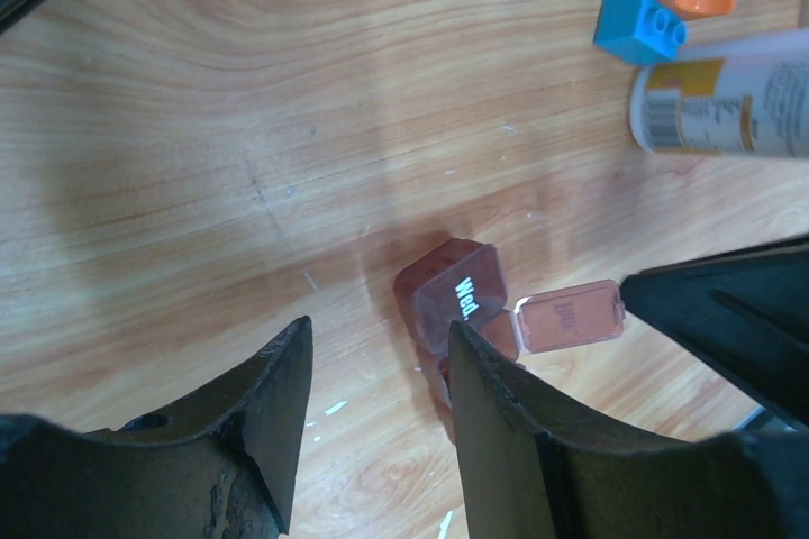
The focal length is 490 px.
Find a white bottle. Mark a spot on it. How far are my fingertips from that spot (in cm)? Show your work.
Where the fingertips would meet: at (380, 331), depth: about 14.9 cm
White bottle: at (742, 96), depth: about 19.3 cm
Ahead = object depth - fingertip depth = 19.3 - 14.9 = 4.4 cm
Right of the fingertips: about 14.5 cm
Down from the fingertips: about -8.9 cm
Straight-line distance = sqrt(ahead^2 + right^2 + down^2) = sqrt(4.4^2 + 14.5^2 + (-8.9)^2) = 17.6 cm
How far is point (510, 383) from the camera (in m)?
0.10
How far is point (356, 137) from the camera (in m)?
0.16
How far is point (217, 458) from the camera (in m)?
0.06
